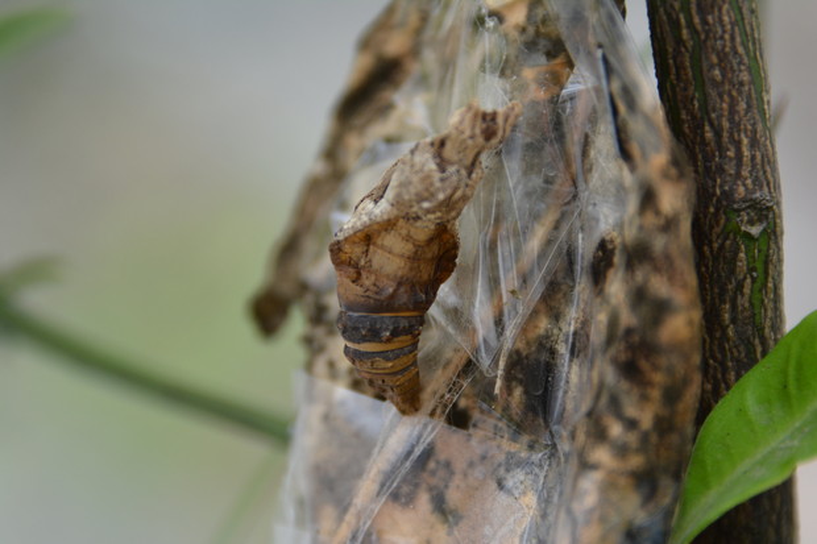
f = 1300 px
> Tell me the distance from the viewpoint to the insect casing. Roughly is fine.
Around 5 inches
